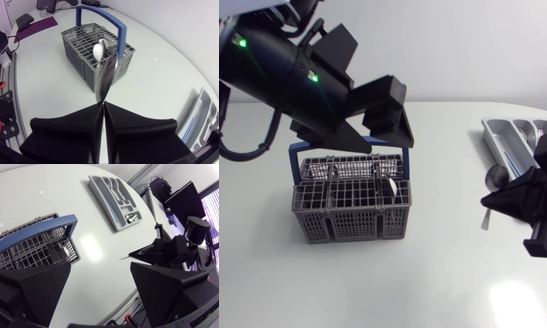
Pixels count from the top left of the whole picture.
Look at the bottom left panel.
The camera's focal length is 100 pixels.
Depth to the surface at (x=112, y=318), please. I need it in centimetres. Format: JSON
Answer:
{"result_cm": 33.4}
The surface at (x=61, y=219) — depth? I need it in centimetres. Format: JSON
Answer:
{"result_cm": 15.9}
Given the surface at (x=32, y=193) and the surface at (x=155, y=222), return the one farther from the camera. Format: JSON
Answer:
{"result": "surface at (x=155, y=222)"}
